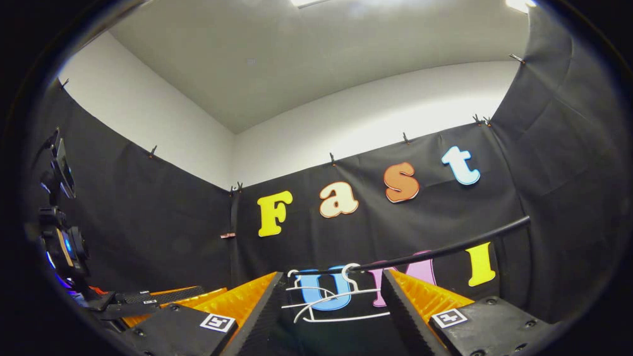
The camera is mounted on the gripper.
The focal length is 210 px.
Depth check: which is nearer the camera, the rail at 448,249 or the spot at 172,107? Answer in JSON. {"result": "rail at 448,249"}
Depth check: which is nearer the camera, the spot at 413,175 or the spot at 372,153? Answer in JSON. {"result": "spot at 413,175"}
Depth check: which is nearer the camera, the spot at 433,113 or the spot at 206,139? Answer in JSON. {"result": "spot at 433,113"}
